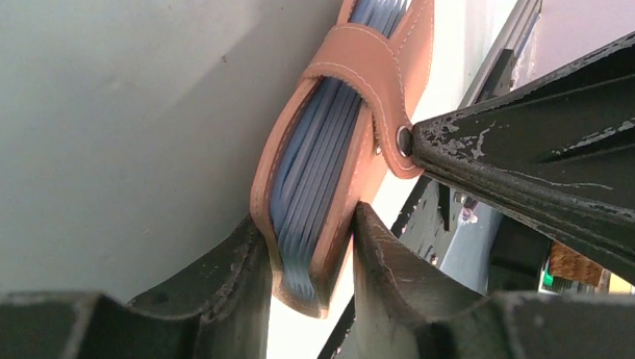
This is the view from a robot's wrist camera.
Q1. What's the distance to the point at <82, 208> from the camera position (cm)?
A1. 9.5 centimetres.

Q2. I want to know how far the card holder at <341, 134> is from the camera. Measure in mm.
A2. 127 millimetres.

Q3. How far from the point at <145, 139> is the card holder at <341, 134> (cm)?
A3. 5.2 centimetres.

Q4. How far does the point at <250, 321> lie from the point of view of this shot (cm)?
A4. 8.6 centimetres.

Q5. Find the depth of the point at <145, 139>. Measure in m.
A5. 0.104 metres.

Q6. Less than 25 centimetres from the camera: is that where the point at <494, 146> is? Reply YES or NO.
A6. YES.

